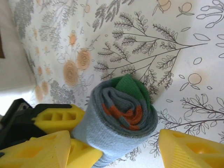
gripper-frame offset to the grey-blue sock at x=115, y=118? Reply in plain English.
Head 0.1 centimetres to the right, 0.3 centimetres up and 1.5 centimetres forward.
